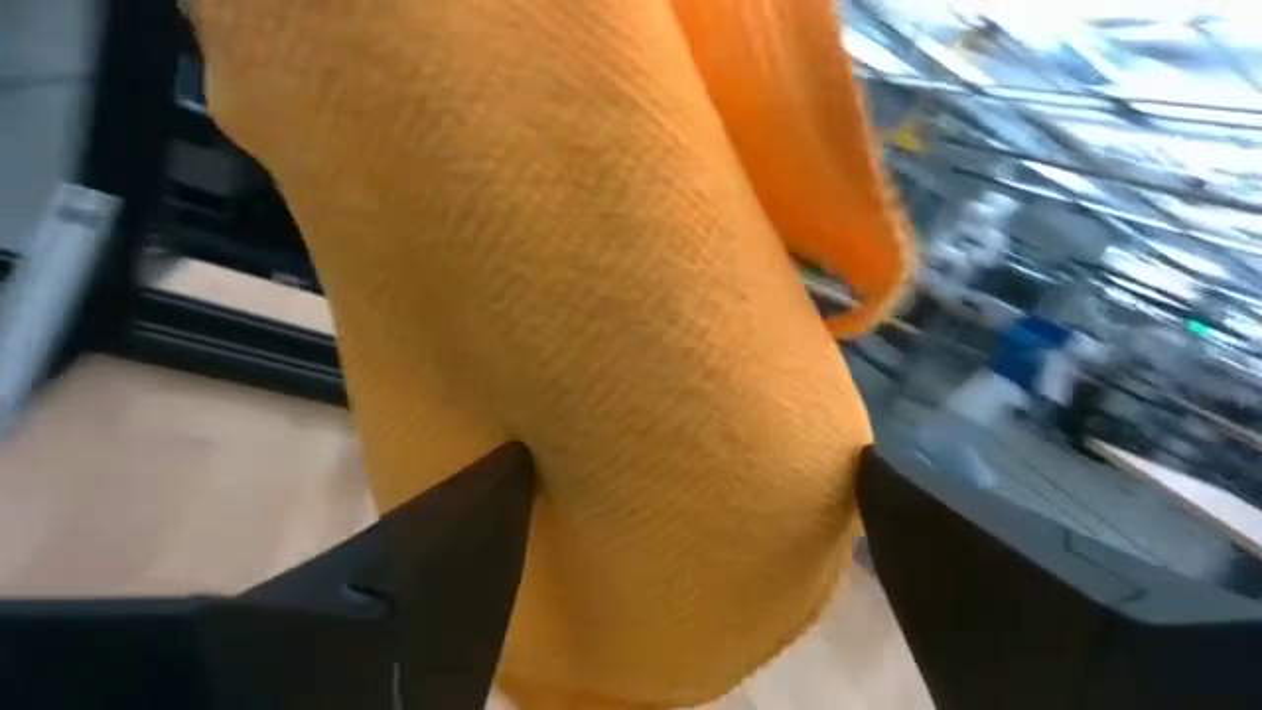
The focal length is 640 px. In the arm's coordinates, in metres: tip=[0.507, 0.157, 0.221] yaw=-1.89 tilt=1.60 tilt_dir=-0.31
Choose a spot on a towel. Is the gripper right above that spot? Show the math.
Towel: pixel (590, 338)
Going straight down, the gripper lands at: (700, 467)
Offset right in the picture ~ -0.026 m
Offset up in the picture ~ -0.008 m, after correcting for the viewing angle (in raw pixels, the point is above the landing spot)
Picture right, in the arm's axes = (cos(yaw), sin(yaw)) = (cos(-1.89), sin(-1.89)) = (-0.314, -0.949)
Picture up, in the arm's axes = (-sin(yaw), cos(yaw)) = (0.949, -0.314)
Move = offset right * picture right + offset up * picture up = -0.026 * (-0.314, -0.949) + (-0.008) * (0.949, -0.314) = (0.001, 0.027) m
Goal = tip + move = (0.507, 0.157) + (0.001, 0.027) = (0.508, 0.184) m
Length of the move = sqrt(0.001**2 + 0.027**2) = 0.027 m
Lined up (within 0.02 m)? 0.027 >= 0.02, so no
